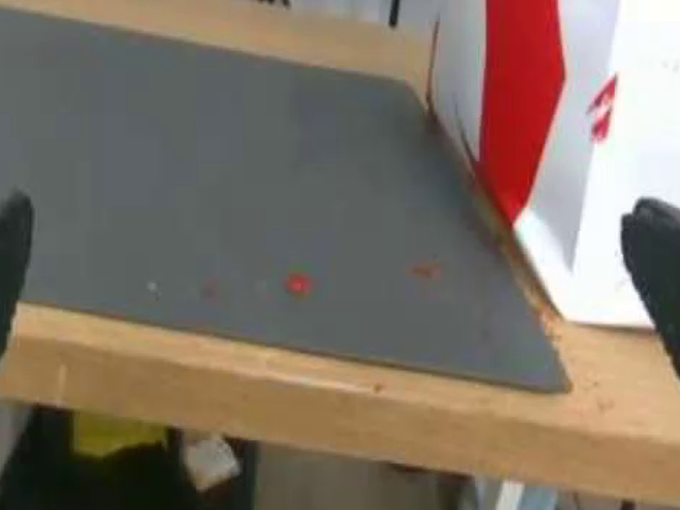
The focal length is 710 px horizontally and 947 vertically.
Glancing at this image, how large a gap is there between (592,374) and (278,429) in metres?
0.13

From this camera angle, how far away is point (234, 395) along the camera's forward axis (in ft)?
0.82

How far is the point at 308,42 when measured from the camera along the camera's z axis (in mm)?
742

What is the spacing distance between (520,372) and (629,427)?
1.57 inches

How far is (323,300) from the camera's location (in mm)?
297

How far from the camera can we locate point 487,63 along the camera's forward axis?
372 millimetres

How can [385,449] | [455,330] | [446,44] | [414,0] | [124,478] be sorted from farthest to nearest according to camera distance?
[414,0] > [124,478] > [446,44] > [455,330] > [385,449]

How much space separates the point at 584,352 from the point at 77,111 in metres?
0.30

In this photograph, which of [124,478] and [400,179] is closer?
[400,179]

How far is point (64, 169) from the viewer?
0.35 metres

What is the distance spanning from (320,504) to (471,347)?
134.7 cm

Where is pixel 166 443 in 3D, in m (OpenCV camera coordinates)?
(-0.371, 0.298, 1.471)

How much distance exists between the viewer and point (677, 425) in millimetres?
279

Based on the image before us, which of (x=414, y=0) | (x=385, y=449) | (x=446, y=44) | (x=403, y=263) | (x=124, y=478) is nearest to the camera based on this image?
(x=385, y=449)

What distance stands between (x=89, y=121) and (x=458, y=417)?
0.878 ft

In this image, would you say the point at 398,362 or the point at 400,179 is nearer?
the point at 398,362

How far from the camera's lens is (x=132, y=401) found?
0.818ft

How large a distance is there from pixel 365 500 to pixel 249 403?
1.43m

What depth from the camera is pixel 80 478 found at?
1.36 metres

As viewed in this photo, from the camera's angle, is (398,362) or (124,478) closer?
(398,362)

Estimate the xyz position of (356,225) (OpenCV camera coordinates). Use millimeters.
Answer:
(7, -12, 365)

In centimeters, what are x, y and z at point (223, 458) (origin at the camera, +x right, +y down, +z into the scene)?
(-24.8, 31.4, 145.7)

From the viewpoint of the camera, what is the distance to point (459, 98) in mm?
414
